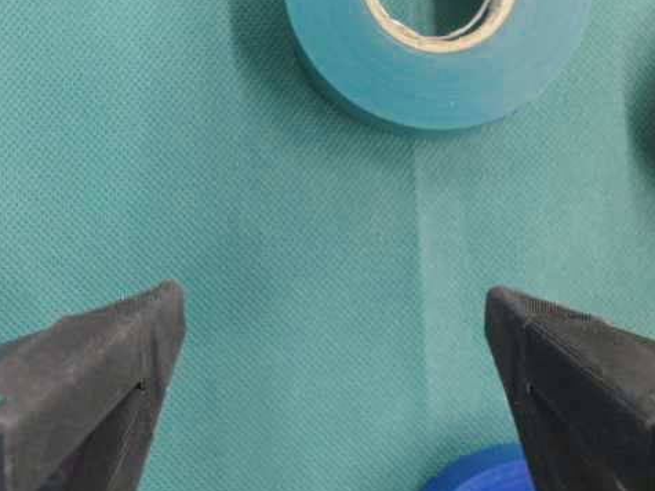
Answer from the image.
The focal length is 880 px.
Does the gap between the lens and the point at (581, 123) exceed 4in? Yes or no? yes
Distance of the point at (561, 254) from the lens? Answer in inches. 8.8in
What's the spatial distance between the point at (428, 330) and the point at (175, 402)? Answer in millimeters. 66mm
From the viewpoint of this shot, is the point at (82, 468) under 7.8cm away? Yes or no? no
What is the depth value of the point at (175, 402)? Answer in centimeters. 21.6cm
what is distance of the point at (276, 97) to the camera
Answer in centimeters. 22.1cm
